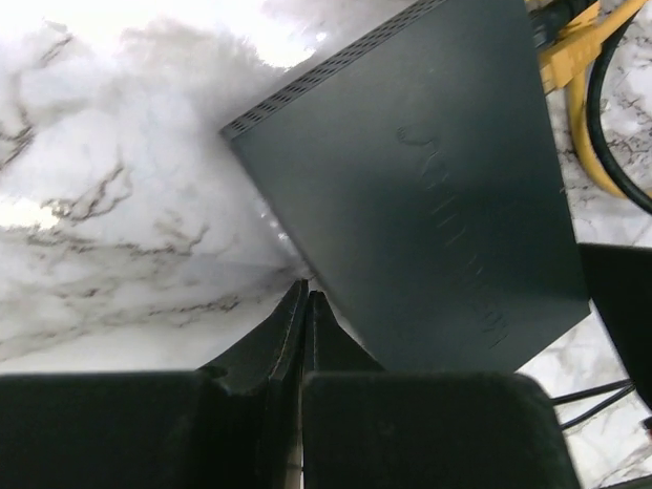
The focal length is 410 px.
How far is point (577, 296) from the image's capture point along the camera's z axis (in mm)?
183

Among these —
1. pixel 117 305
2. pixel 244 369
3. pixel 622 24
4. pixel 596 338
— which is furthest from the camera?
pixel 596 338

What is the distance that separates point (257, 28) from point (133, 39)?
1.38 inches

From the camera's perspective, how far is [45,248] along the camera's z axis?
12.4 centimetres

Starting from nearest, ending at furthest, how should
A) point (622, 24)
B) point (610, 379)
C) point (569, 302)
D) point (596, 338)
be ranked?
point (622, 24) < point (569, 302) < point (596, 338) < point (610, 379)

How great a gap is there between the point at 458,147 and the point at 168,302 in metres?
0.11

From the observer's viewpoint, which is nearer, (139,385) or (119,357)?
(139,385)

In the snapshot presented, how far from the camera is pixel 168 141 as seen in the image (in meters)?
0.13

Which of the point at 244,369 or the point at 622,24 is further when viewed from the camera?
the point at 622,24

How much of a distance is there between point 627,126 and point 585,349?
0.14m

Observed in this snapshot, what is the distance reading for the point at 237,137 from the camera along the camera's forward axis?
0.11 m

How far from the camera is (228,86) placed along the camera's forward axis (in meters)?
0.13

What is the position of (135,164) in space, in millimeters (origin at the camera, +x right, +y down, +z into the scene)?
(-58, -24, 125)

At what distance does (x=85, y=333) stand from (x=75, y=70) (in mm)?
83

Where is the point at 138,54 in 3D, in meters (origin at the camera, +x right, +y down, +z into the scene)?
(-0.053, -0.053, 0.115)

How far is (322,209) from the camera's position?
124 mm

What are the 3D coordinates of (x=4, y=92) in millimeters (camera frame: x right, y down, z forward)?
(-84, -40, 108)

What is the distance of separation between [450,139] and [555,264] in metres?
0.08

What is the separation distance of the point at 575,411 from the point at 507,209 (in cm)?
20.9

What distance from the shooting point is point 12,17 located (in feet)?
0.34

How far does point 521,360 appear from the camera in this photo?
183mm

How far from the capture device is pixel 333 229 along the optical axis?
127mm

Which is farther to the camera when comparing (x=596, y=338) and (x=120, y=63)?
(x=596, y=338)
